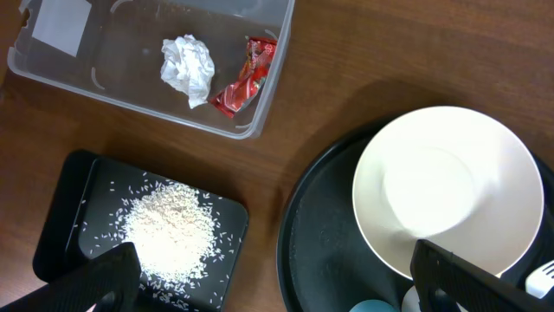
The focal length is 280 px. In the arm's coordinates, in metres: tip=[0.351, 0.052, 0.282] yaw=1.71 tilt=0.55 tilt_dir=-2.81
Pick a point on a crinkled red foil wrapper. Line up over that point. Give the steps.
Crinkled red foil wrapper: at (229, 100)
Going straight down, the gripper lands at: (301, 199)
Error right in the image ≈ -0.094 m
Error up in the image ≈ 0.128 m
Image right, in the arm's axes = (cos(yaw), sin(yaw)) = (cos(1.71), sin(1.71)) = (-0.139, 0.990)
Image up, in the arm's axes = (-sin(yaw), cos(yaw)) = (-0.990, -0.139)
Move = error right · image right + error up · image up = -0.094 · (-0.139, 0.990) + 0.128 · (-0.990, -0.139) = (-0.114, -0.111) m
New position = tip + move = (0.351, 0.052) + (-0.114, -0.111) = (0.237, -0.059) m
Length of the move = √((-0.114)² + (-0.111)²) = 0.159 m
Lined up already (within 0.02 m)? 0.159 ≥ 0.02, so no
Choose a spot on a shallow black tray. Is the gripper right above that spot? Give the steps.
Shallow black tray: at (335, 276)
Going straight down, the gripper lands at: (301, 199)
Error right in the image ≈ 0.045 m
Error up in the image ≈ -0.100 m
Image right, in the arm's axes = (cos(yaw), sin(yaw)) = (cos(1.71), sin(1.71)) = (-0.139, 0.990)
Image up, in the arm's axes = (-sin(yaw), cos(yaw)) = (-0.990, -0.139)
Move = error right · image right + error up · image up = 0.045 · (-0.139, 0.990) + (-0.100) · (-0.990, -0.139) = (0.093, 0.058) m
New position = tip + move = (0.351, 0.052) + (0.093, 0.058) = (0.444, 0.110) m
Length of the move = √(0.093² + 0.058²) = 0.110 m
Lined up (within 0.02 m)? 0.110 ≥ 0.02, so no
